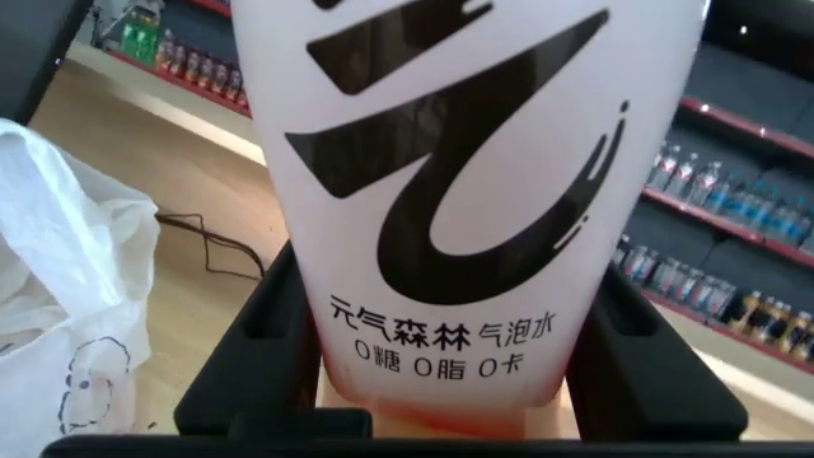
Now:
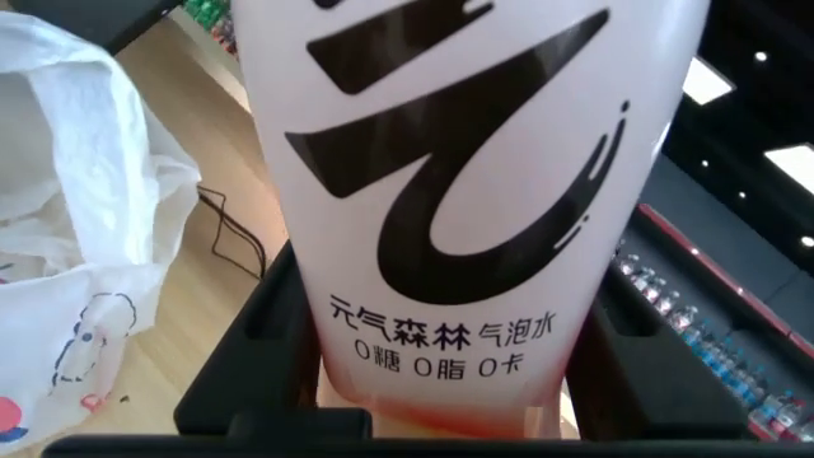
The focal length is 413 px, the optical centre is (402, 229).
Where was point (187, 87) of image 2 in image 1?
[132, 125]
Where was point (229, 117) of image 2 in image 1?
[180, 140]
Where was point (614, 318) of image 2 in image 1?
on the gripper
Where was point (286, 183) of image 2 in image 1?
on the gripper
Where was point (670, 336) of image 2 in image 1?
on the gripper
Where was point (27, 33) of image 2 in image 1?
out of view
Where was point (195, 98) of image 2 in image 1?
[143, 133]
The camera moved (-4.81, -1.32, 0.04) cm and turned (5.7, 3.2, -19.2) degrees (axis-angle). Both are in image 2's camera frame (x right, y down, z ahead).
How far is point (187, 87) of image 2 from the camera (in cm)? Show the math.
Match in image 1: (132, 125)
Lens distortion: small
With the camera's turn undone = (132, 125) rotated by (-5.7, -3.2, 19.2) degrees = (151, 78)
Shift in x = 151 − 187 = -36 px
Pixels from centre = 151 − 402 = -251 px
Depth = (focal length × move right − pixels from centre × move ahead) ÷ shift = (413 × (-4.81) − (-251) × 0.04) ÷ (-36) = (-1986.53 − (-10.04)) ÷ (-36) = -1976.49 ÷ (-36) = 54.9 cm
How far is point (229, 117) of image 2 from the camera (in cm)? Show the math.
Match in image 1: (180, 140)
Lens distortion: small
With the camera's turn undone = (180, 140) rotated by (-5.7, -3.2, 19.2) degrees = (191, 108)
Shift in x = 191 − 229 = -38 px
Pixels from centre = 191 − 402 = -211 px
Depth = (focal length × move right − pixels from centre × move ahead) ÷ shift = (413 × (-4.81) − (-211) × 0.04) ÷ (-38) = (-1986.53 − (-8.44)) ÷ (-38) = -1978.09 ÷ (-38) = 52.1 cm
